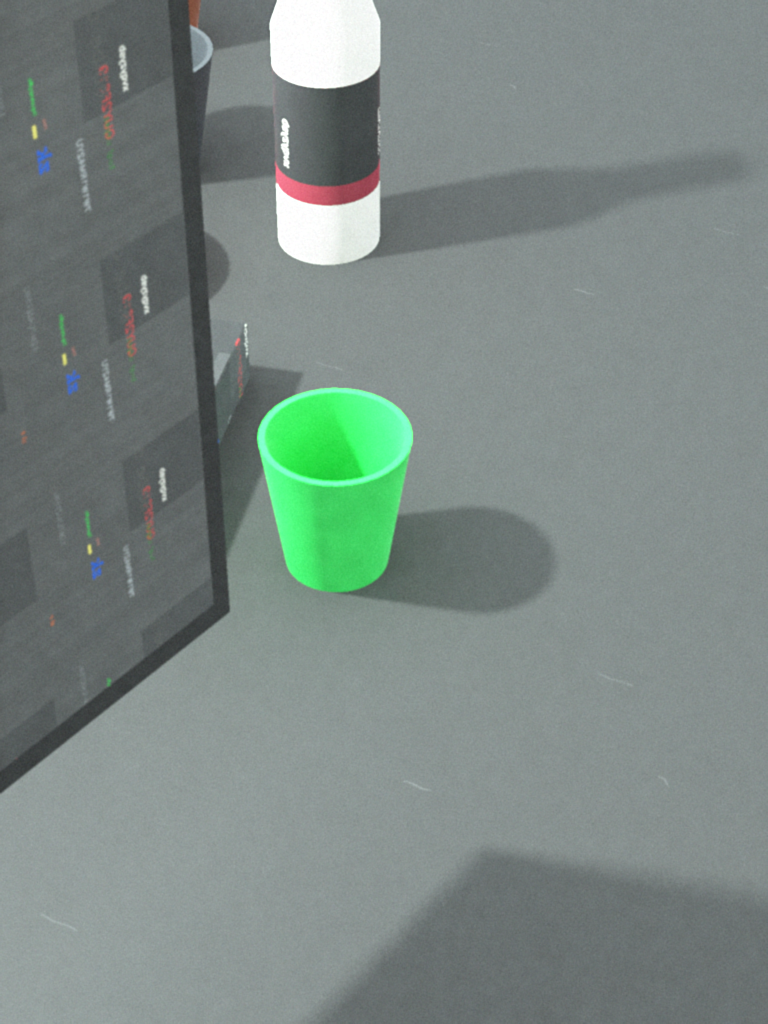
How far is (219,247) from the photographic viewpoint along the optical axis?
113.0 centimetres

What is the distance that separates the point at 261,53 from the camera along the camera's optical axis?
1.309 metres

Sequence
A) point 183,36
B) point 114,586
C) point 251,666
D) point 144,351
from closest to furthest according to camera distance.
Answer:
point 183,36 → point 144,351 → point 114,586 → point 251,666

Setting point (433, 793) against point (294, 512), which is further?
point (294, 512)

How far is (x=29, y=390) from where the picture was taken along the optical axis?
1.903 feet

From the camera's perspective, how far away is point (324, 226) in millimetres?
1099

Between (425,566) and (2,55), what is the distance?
453 mm

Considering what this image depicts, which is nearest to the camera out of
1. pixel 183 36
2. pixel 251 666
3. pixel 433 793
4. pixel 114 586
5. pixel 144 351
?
pixel 183 36

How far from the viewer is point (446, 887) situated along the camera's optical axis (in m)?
0.779

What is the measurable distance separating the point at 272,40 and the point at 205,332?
1.485ft

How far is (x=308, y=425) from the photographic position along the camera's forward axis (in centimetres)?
90.8

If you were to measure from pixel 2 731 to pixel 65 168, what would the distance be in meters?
0.200

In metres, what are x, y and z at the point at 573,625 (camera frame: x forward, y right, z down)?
(0.893, 0.088, 0.053)

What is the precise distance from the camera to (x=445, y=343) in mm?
1059

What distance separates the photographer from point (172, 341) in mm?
626

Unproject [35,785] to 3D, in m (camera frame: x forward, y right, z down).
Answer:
(0.818, -0.149, 0.117)

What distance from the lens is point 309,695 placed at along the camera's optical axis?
85.9cm

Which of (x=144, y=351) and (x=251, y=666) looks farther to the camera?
(x=251, y=666)

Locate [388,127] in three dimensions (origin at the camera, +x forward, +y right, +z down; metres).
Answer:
(1.235, 0.003, -0.248)

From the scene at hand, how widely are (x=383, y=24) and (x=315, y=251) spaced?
11.86 inches

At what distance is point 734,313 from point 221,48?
1.440 ft

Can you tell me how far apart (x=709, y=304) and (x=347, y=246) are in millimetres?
211
